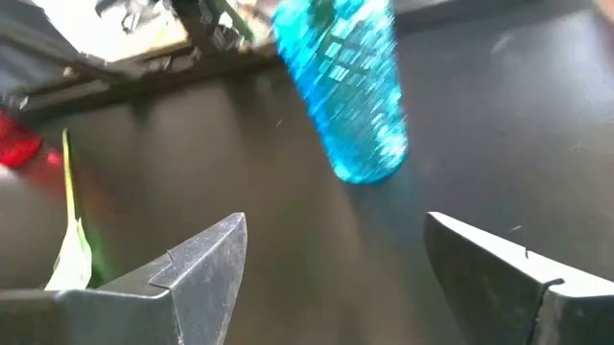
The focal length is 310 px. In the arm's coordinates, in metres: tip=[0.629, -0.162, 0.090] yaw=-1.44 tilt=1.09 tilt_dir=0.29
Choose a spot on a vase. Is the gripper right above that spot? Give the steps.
Vase: at (350, 87)
Where the gripper would land: (376, 300)
Offset right in the image ≈ 0.009 m (measured in the arm's xy plane; from this camera angle, the point appears left of the landing spot)
Offset up in the image ≈ 0.082 m
Image right, in the arm's axes = (cos(yaw), sin(yaw)) = (cos(-1.44), sin(-1.44)) = (0.130, -0.991)
Image up, in the arm's axes = (-sin(yaw), cos(yaw)) = (0.991, 0.130)
Move = offset right · image right + offset up · image up = 0.009 · (0.130, -0.991) + 0.082 · (0.991, 0.130) = (0.082, 0.002) m
Target = tip + move = (0.629, -0.162) + (0.082, 0.002) = (0.711, -0.160) m
Distance to move = √(0.082² + 0.002²) = 0.082 m
Lined up (within 0.02 m)? 0.082 ≥ 0.02, so no
